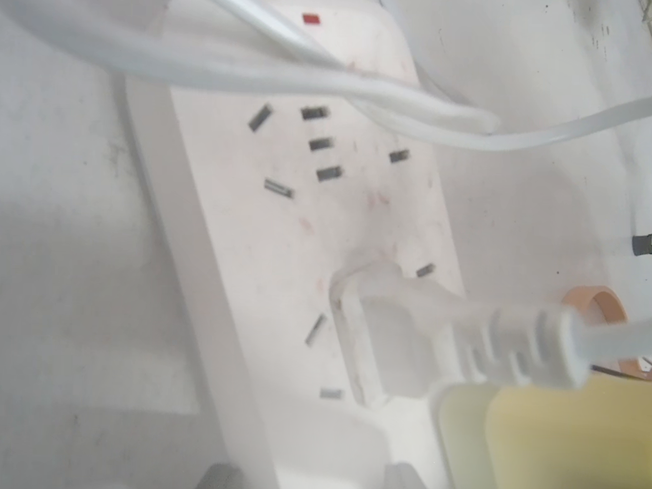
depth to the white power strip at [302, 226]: 0.096 metres
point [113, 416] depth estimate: 0.084 metres
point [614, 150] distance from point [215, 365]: 0.411 metres
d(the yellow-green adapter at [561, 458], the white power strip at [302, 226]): 0.075 metres
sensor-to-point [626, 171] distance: 0.409 metres
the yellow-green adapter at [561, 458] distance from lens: 0.104 metres
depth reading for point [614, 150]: 0.389 metres
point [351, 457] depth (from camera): 0.098 metres
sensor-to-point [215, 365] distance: 0.090 metres
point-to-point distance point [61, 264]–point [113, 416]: 0.032 metres
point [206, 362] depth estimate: 0.091 metres
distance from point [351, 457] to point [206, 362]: 0.038 metres
